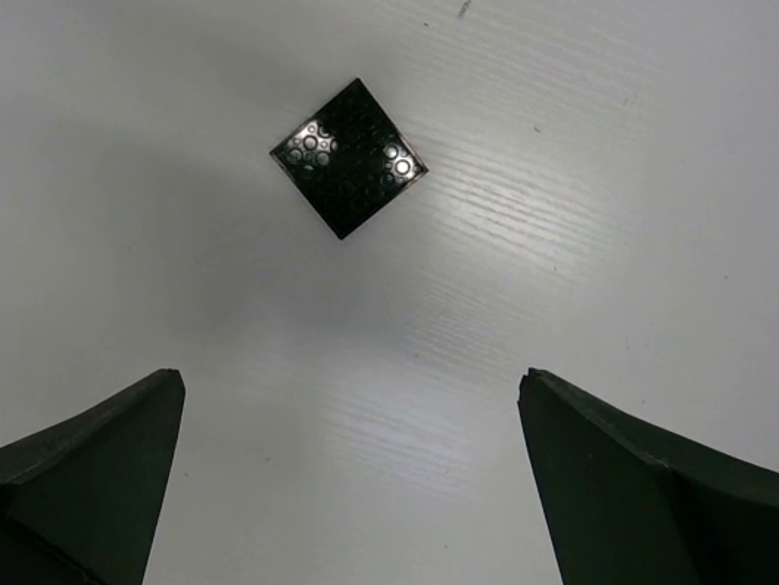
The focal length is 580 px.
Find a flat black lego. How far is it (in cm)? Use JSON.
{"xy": [349, 158], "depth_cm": 24.4}
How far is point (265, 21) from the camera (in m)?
0.230
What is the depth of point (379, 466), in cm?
28.6
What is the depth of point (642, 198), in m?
0.251
